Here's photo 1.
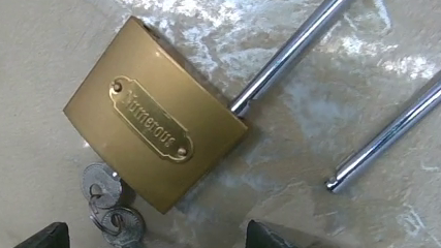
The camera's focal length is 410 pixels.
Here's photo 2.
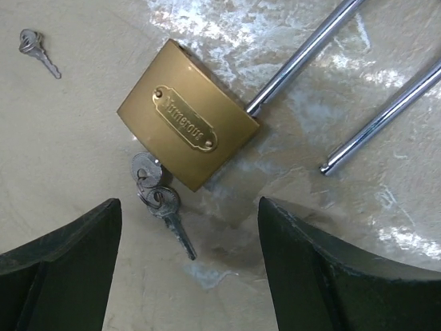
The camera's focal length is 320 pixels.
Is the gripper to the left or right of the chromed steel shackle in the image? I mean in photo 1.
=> left
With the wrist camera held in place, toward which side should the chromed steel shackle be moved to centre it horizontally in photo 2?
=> left
